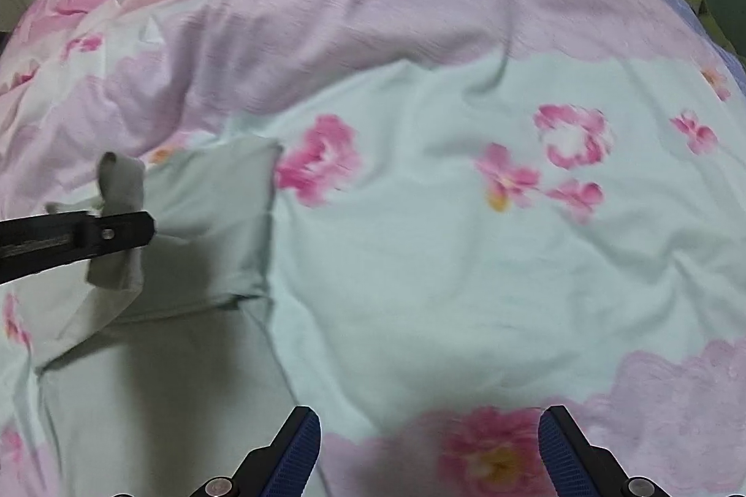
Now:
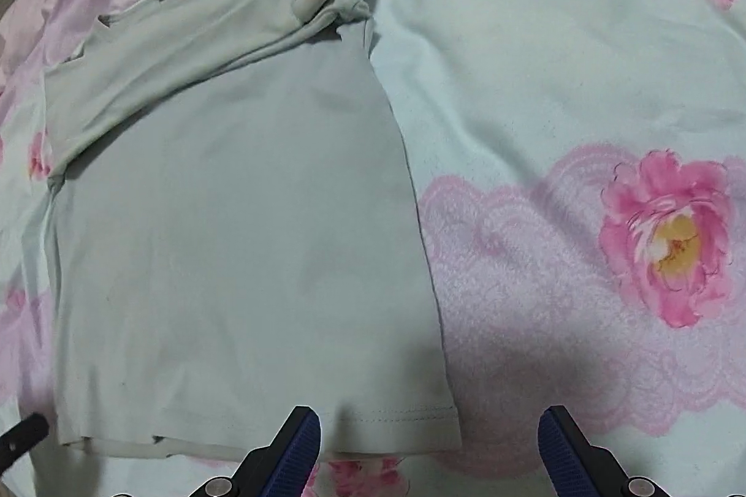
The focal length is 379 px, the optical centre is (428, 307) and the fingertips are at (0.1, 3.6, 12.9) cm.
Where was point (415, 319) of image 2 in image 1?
out of view
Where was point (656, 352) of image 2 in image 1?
out of view
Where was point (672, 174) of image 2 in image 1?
[494, 422]
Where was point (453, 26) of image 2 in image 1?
[328, 298]
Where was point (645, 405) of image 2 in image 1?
out of view
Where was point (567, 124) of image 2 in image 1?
[412, 395]
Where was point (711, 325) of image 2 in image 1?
out of view
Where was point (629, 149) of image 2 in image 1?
[457, 411]
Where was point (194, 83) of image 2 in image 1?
[138, 322]
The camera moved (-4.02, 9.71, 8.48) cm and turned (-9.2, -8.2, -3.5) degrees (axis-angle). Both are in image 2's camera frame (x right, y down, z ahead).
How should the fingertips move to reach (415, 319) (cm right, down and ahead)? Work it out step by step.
Match in image 1: out of view, so can't triangulate
Depth by eye ~ 15.8 cm
Right of the camera = (x - centre x) * depth / focal length = (415 - 428) * 15.8 / 379 = -0.5 cm
Down from the camera = (y - centre y) * depth / focal length = (319 - 307) * 15.8 / 379 = 0.5 cm
Offset = (right, down, depth) - fingertips = (-0.5, 0.5, 15.8) - (0.1, 3.6, 12.9) = (-0.6, -3.1, 2.9) cm
Would closing now pinch that exact spot? no
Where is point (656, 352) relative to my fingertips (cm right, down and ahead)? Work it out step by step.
Match in image 1: out of view, so can't triangulate
Depth by eye ~ 14.7 cm
Right of the camera ~ 10.2 cm
Down from the camera ~ 2.0 cm
Offset = (right, down, depth) - fingertips = (10.2, 2.0, 14.7) - (0.1, 3.6, 12.9) = (10.1, -1.6, 1.8) cm
Would closing now pinch that exact spot? no
